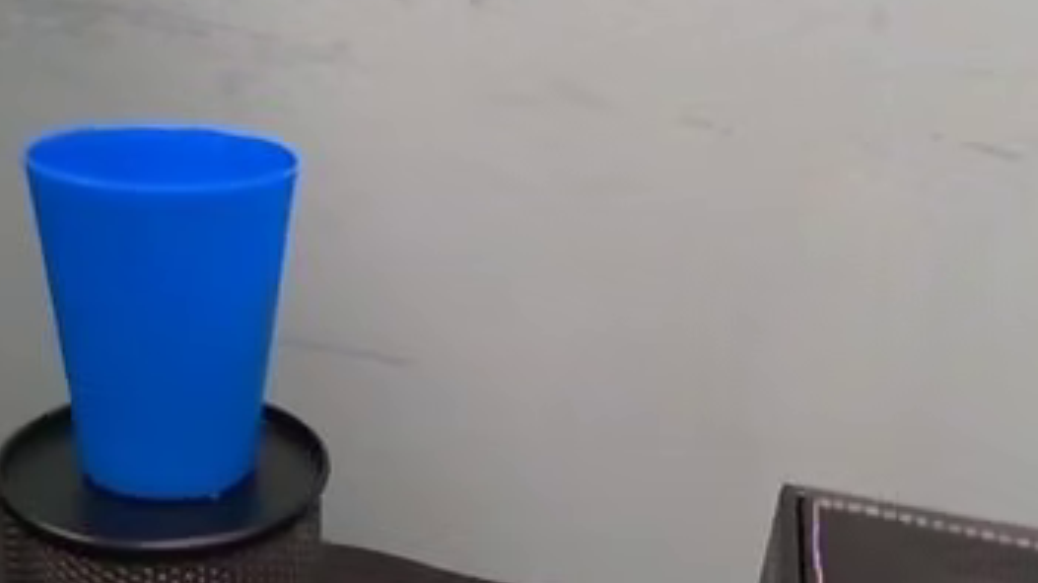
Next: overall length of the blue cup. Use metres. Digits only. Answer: 0.094
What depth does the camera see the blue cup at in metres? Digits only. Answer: 0.245
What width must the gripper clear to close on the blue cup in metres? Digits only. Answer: 0.050
